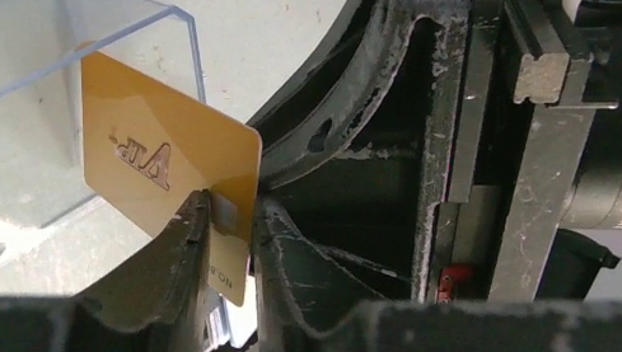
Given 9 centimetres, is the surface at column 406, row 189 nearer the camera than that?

no

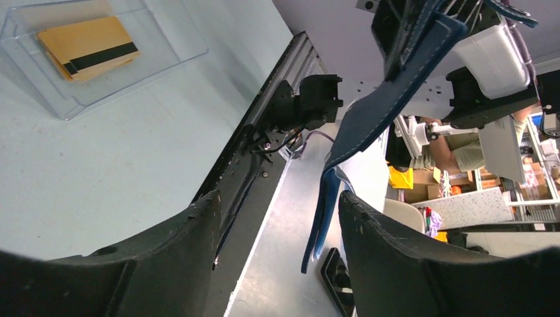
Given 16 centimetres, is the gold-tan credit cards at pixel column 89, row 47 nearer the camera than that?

no

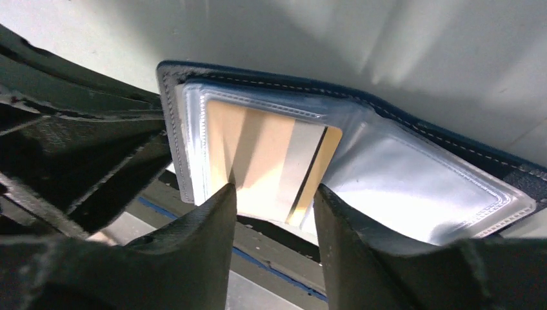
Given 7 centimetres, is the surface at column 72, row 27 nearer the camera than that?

no

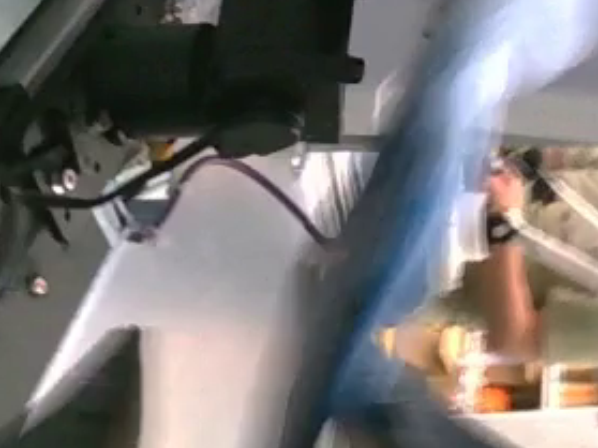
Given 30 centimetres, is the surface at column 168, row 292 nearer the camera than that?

no

